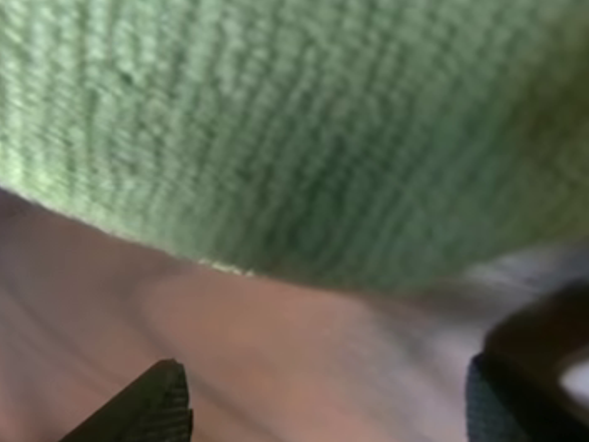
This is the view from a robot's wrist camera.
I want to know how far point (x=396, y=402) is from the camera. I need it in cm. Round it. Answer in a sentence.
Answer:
The depth of point (x=396, y=402) is 11 cm.
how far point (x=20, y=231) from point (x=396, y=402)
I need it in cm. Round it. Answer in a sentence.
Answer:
Between point (x=20, y=231) and point (x=396, y=402), the distance is 17 cm.
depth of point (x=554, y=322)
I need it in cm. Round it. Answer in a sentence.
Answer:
From the viewpoint of this photo, point (x=554, y=322) is 8 cm away.
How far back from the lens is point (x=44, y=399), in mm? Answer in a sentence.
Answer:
Relative to the camera, point (x=44, y=399) sits at a depth of 269 mm.
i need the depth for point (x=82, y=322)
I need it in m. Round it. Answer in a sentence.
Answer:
Point (x=82, y=322) is at a depth of 0.20 m.
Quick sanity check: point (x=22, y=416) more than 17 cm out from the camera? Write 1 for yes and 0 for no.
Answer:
1
